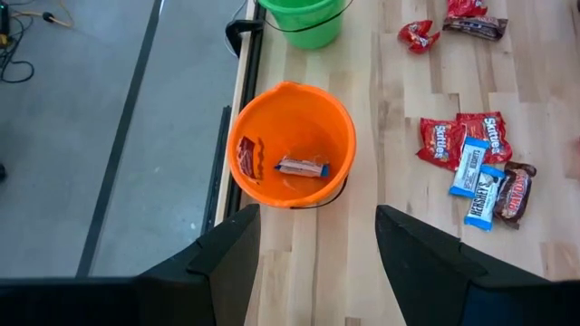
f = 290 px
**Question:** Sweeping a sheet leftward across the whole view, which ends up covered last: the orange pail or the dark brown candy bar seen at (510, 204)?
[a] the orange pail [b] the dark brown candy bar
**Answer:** a

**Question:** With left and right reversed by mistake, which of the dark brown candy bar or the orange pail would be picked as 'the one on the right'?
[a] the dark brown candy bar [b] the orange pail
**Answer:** b

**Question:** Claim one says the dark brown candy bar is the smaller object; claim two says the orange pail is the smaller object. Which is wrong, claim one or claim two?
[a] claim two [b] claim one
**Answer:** a

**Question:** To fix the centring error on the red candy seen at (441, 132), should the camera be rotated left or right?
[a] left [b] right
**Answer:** b

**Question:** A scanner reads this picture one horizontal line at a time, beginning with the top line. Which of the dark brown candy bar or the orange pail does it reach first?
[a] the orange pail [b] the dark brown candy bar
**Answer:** a

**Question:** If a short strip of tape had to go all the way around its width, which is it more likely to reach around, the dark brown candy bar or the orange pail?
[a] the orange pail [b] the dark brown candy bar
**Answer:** b

